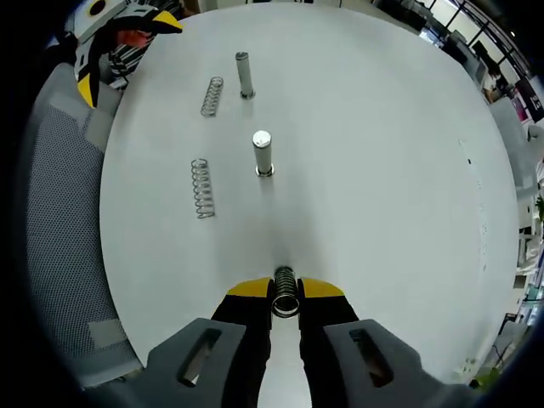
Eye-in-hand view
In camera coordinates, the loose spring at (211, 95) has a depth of 6.7 in.
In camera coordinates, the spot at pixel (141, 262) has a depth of 5.3 in.
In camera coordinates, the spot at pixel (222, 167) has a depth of 6.1 in.
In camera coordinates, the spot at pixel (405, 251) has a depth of 5.8 in.
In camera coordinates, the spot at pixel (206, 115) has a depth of 6.5 in.
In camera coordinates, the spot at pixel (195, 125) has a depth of 6.4 in.
